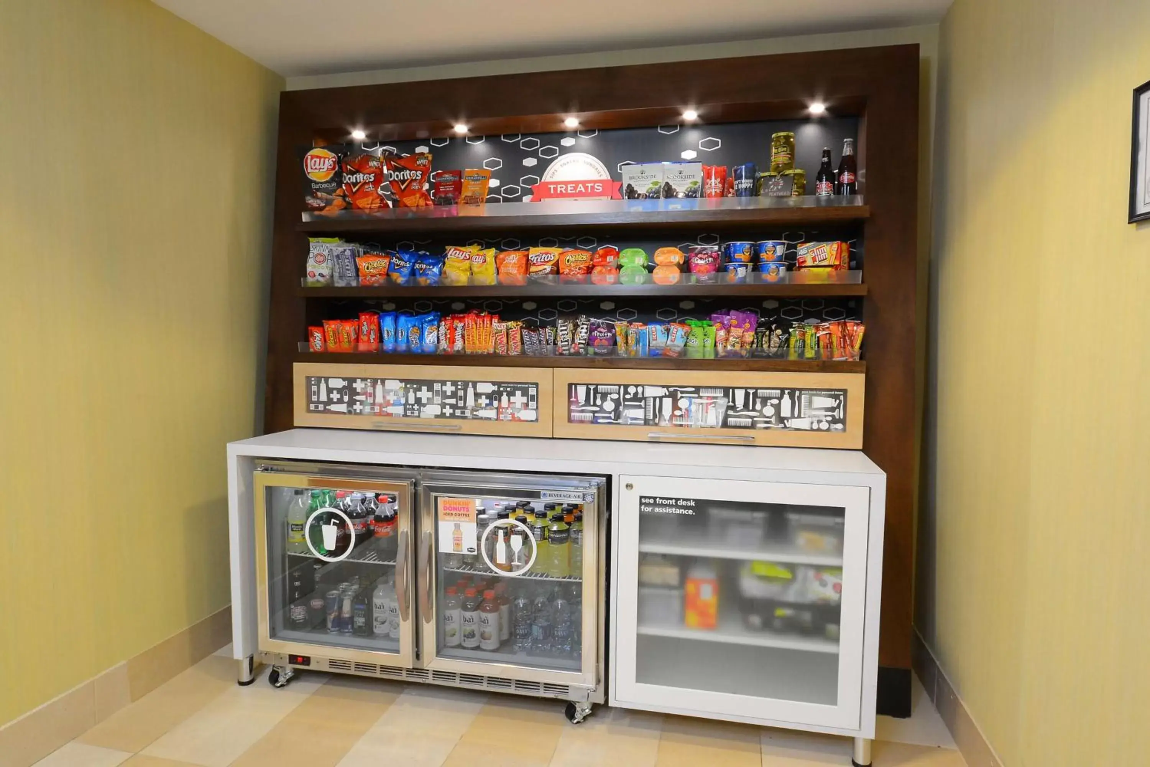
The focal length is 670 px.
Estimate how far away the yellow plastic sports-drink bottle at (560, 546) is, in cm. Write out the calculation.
Edges: (557, 507), (559, 577)
Physical span: about 24.3 cm
Apparent span = sqrt((559 - 557)^2 + (577 - 507)^2) = 70 px
Depth = focal length * physical span / apparent span = 670 * 24.3 / 70 = 232.6 cm
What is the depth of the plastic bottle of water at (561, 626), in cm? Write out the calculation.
Edges: (561, 592), (562, 655)
Physical span: about 22.8 cm
Apparent span = sqrt((562 - 561)^2 + (655 - 592)^2) = 63 px
Depth = focal length * physical span / apparent span = 670 * 22.8 / 63 = 242.5 cm
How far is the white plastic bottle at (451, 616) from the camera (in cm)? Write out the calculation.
Edges: (452, 586), (451, 647)
Physical span: about 21.7 cm
Apparent span = sqrt((452 - 451)^2 + (647 - 586)^2) = 61 px
Depth = focal length * physical span / apparent span = 670 * 21.7 / 61 = 238.3 cm
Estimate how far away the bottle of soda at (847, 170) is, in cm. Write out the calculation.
Edges: (846, 138), (846, 196)
Physical span: about 20.8 cm
Apparent span = 196 - 138 = 58 px
Depth = focal length * physical span / apparent span = 670 * 20.8 / 58 = 240.3 cm
